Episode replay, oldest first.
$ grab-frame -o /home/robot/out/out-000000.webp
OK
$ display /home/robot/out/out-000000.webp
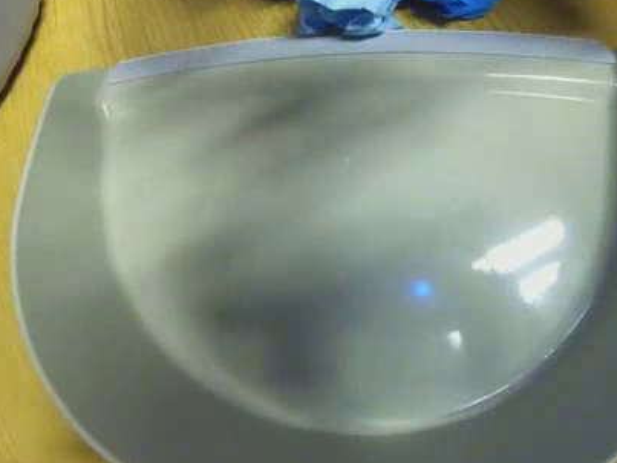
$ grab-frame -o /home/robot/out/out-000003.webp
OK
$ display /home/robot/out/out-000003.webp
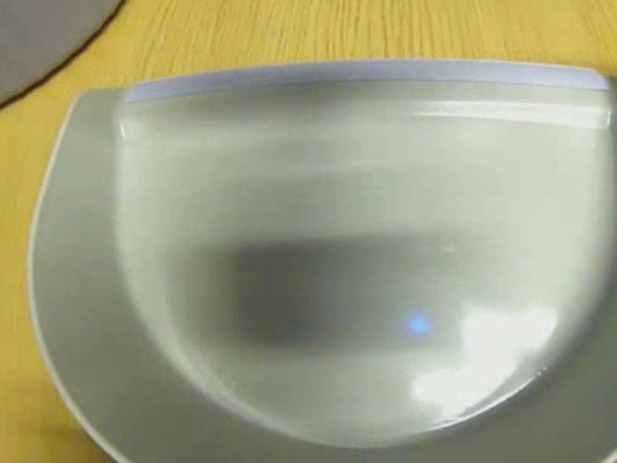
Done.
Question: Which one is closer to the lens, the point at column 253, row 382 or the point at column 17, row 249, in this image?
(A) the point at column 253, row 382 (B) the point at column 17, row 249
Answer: A

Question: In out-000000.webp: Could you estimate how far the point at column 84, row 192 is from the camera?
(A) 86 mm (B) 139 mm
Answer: B

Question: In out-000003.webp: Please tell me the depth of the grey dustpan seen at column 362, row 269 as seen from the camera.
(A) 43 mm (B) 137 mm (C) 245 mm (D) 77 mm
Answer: B

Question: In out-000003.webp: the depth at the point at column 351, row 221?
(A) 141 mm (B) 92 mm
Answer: A

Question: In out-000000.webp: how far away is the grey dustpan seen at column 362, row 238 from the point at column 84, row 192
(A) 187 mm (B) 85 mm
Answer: B

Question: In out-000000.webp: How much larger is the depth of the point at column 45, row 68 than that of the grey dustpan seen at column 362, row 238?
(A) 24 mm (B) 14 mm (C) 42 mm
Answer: C

